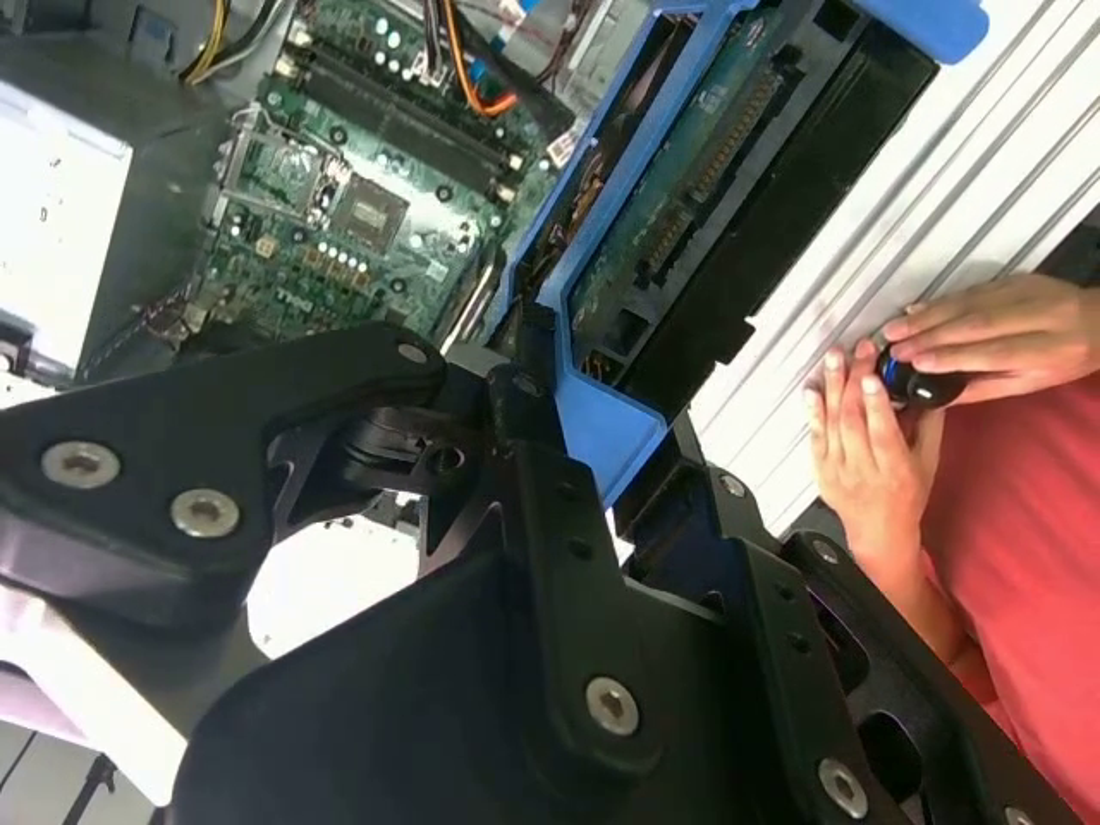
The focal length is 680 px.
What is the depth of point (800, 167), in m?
0.12
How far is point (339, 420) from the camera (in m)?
0.10
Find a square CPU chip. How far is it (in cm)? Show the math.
Position in the image: (368, 213)
Edges: (342, 198), (397, 229)
Span in pixels = √((397 − 342)² + (229 − 198)²) = 63 px
Physical span ≈ 4.1 cm
Distance = focal length × physical span / span in pixels = 680 × 4.1 / 63 = 44.3 cm
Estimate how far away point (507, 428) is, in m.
0.11
